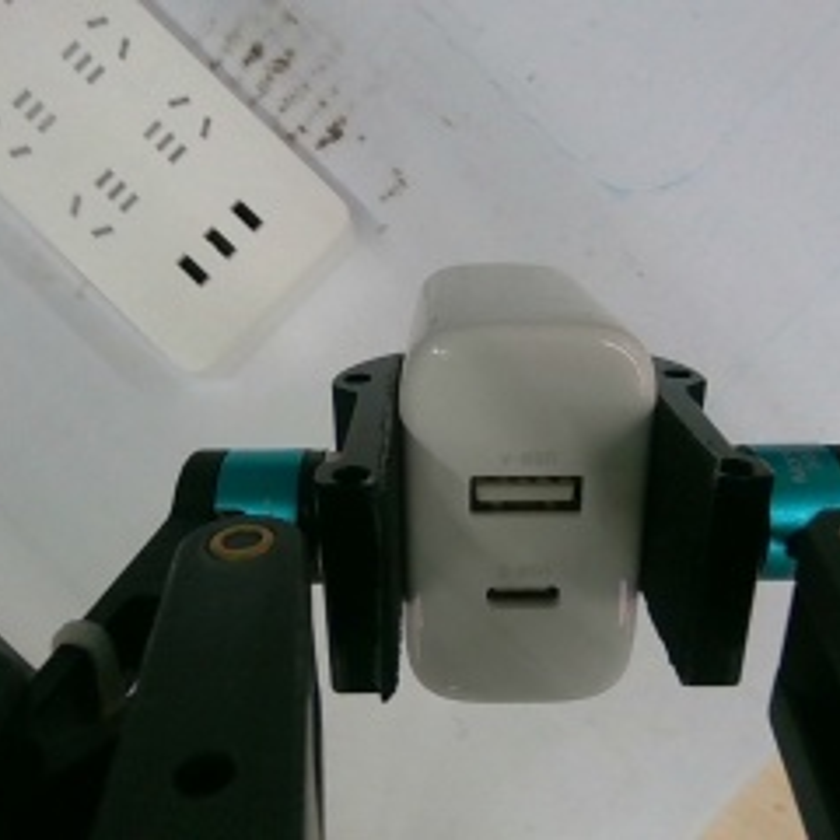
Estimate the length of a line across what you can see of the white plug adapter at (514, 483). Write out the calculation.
Real span ≈ 3.1 cm
Opposite edges: (407, 483), (645, 483)
Apparent span = 645 - 407 = 238 px
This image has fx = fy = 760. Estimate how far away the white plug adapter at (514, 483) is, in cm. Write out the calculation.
Depth = focal length * real span / apparent span = 760 * 3.1 / 238 = 9.9 cm
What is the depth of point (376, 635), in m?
0.088
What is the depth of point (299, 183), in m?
0.282
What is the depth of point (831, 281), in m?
0.317
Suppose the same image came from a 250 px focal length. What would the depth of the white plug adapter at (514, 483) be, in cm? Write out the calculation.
Depth = focal length * real span / apparent span = 250 * 3.1 / 238 = 3.3 cm
